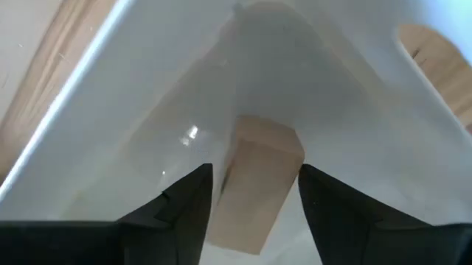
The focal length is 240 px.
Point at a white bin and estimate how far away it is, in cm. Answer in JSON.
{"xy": [313, 70], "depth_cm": 11.7}
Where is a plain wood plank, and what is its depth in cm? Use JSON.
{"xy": [81, 15], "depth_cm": 10.9}
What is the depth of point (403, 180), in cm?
14.2
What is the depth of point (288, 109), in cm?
12.5
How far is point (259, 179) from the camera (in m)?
0.104
